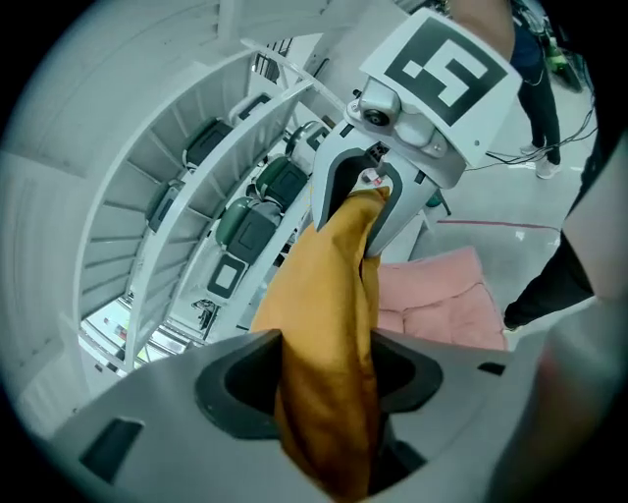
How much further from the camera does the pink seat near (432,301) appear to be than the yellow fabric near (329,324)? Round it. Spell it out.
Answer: thirty-eight centimetres
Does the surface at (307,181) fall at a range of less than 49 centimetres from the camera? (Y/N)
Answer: N
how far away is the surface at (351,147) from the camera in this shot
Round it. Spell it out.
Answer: eleven centimetres
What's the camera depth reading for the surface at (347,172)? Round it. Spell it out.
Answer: fourteen centimetres
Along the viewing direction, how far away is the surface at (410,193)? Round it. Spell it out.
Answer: eleven centimetres
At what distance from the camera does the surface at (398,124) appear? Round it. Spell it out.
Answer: eight centimetres
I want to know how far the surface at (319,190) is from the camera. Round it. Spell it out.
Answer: fourteen centimetres
